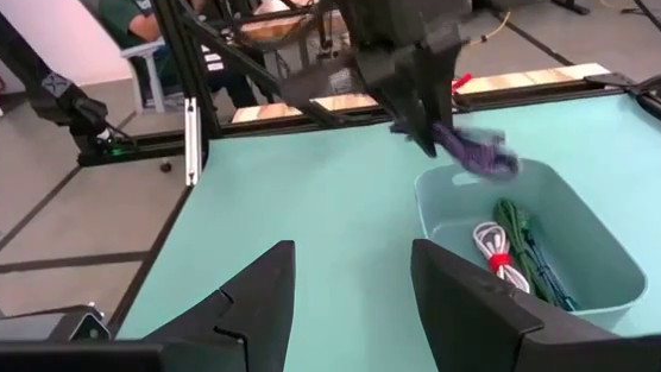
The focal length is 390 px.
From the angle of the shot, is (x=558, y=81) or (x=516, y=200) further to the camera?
(x=558, y=81)

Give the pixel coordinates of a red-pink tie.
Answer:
(498, 260)

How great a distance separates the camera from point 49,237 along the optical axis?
2.025m

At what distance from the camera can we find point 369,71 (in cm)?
24.8

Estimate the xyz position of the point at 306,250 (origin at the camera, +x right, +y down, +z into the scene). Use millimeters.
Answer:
(-28, 74, 447)

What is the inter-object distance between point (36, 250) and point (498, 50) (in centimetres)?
320.1

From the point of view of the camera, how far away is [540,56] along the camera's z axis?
2659mm

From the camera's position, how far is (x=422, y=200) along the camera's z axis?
42.1 centimetres

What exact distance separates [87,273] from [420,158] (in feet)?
5.799

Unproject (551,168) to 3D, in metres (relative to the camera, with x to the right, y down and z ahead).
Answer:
(0.219, -0.018, 0.385)

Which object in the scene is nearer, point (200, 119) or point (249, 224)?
point (249, 224)

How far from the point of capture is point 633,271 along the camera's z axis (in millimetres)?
284

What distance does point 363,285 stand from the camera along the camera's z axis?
393mm

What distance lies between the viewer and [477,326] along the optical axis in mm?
72

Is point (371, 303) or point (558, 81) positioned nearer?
point (371, 303)

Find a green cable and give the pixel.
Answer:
(511,227)

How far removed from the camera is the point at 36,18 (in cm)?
333.7

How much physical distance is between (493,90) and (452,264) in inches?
26.71

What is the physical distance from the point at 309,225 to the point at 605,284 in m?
0.305
